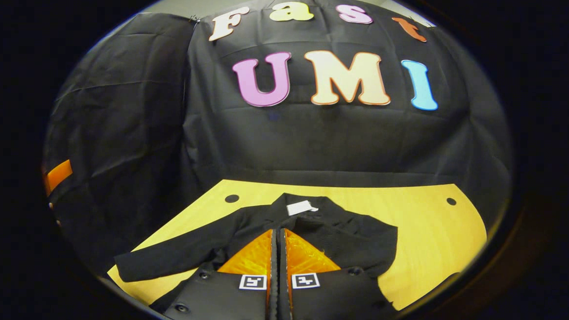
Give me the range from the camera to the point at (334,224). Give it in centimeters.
The point at (334,224) sits about 35.8 cm away.
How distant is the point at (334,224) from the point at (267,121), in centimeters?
Straight line: 57.8 cm.
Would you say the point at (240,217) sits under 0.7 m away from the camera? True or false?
True
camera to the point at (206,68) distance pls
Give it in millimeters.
679 mm, roughly.
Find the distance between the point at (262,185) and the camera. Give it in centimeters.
Its depth is about 62.1 cm.
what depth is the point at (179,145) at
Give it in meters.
It's roughly 0.750 m from the lens.
